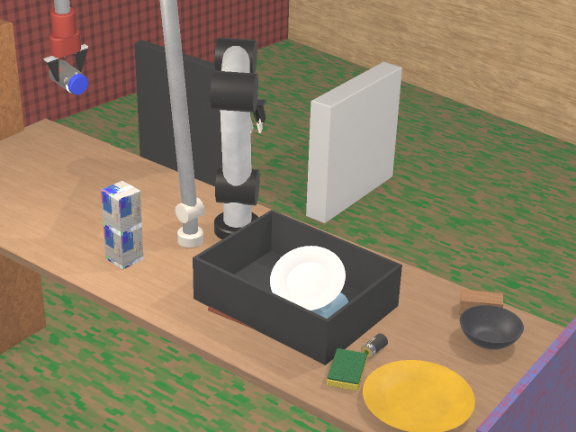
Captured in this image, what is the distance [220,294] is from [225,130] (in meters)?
0.42

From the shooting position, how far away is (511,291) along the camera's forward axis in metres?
3.99

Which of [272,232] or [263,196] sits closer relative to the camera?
[272,232]

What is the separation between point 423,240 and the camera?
4.29 m

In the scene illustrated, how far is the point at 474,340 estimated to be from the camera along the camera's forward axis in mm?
2371

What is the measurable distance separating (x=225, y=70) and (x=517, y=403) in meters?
1.12

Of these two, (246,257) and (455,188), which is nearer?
(246,257)

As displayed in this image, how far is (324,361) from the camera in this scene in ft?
7.66

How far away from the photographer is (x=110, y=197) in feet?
8.42

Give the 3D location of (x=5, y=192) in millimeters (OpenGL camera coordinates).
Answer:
(-805, 68, -2975)

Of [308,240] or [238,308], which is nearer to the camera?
[238,308]

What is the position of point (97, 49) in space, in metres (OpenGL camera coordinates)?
(-0.949, 0.832, -5.200)

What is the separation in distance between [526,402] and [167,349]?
1.77 meters

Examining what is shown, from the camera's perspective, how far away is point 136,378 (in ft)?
11.43

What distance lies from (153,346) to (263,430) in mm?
574

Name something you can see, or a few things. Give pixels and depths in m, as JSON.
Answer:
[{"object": "plate", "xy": [418, 396], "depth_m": 2.249}, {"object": "battery", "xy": [374, 345], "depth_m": 2.358}]

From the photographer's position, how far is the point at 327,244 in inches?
102.45

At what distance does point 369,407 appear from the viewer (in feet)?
7.18
